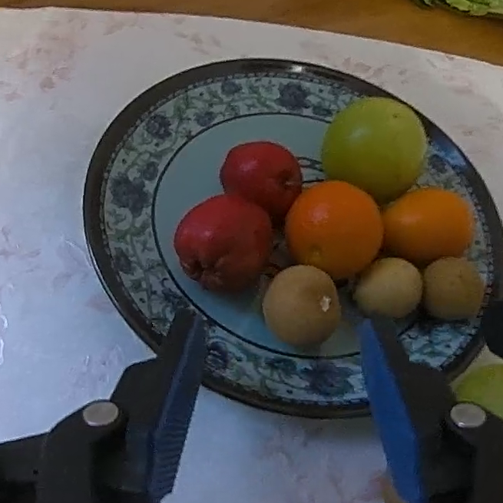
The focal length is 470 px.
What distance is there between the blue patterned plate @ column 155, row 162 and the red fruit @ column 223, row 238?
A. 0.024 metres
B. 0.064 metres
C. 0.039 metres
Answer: B
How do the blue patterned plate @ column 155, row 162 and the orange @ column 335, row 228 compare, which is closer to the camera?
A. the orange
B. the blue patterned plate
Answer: A
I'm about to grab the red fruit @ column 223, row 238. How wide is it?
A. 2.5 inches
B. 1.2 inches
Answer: B
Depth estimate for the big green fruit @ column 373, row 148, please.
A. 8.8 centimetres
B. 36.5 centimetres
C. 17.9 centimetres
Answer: C
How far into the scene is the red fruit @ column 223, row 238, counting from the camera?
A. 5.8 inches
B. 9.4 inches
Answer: A
